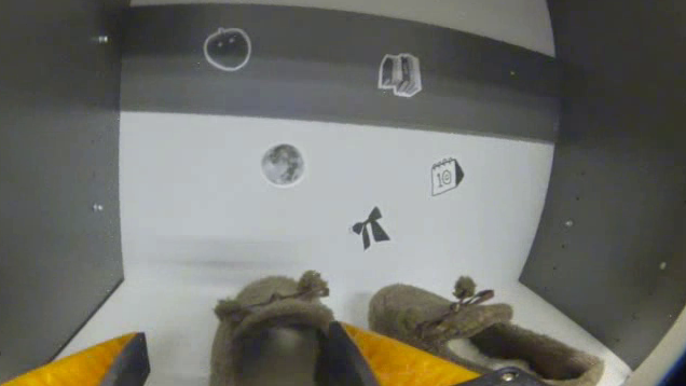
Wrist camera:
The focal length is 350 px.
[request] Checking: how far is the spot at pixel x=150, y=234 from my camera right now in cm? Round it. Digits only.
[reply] 29
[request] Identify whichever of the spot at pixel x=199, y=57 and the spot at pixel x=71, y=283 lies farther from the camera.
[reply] spot at pixel x=199, y=57
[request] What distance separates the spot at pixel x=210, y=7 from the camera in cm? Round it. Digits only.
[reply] 25
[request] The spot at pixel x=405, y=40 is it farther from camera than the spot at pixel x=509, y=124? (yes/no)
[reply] No
